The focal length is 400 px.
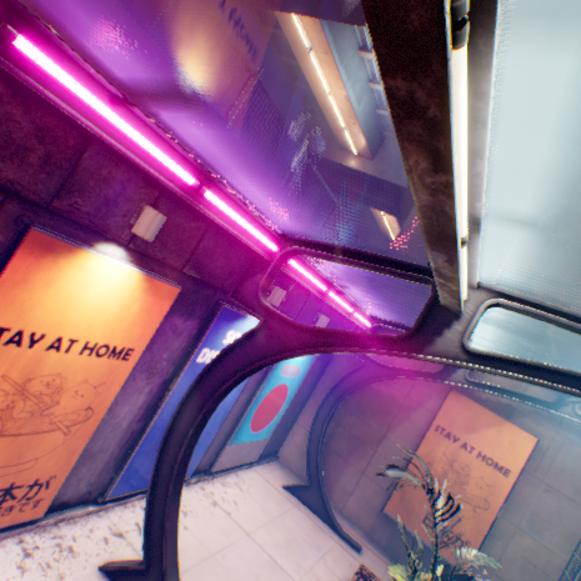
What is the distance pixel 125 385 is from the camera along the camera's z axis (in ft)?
23.1

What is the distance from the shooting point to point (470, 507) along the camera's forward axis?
11.5 meters

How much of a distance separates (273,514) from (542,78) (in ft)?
51.3

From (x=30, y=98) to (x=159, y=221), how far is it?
1.89m

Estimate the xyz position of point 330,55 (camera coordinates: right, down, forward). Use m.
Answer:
(1.50, -8.70, 14.63)

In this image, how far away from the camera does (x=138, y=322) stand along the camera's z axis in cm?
640

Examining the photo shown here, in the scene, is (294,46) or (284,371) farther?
(294,46)

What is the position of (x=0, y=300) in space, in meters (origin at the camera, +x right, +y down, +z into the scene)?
(-3.25, 0.11, 4.62)

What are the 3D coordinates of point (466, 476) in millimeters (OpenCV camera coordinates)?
(5231, 5502, 11721)

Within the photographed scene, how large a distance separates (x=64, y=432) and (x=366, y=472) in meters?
10.4

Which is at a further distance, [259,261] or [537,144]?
[537,144]

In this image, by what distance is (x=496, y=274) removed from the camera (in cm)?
1358

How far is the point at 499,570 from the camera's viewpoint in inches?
455

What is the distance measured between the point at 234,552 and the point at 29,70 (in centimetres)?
935

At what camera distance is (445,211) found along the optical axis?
104 inches

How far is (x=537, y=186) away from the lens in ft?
45.1

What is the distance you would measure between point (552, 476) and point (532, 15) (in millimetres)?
11939

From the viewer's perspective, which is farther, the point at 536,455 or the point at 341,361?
the point at 341,361

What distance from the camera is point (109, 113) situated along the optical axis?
11.9ft

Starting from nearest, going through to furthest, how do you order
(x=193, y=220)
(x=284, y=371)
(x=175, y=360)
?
1. (x=193, y=220)
2. (x=175, y=360)
3. (x=284, y=371)

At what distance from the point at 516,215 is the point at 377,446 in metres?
9.44

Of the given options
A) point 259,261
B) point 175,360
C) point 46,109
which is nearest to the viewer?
point 46,109

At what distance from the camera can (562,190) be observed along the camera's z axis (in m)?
13.4
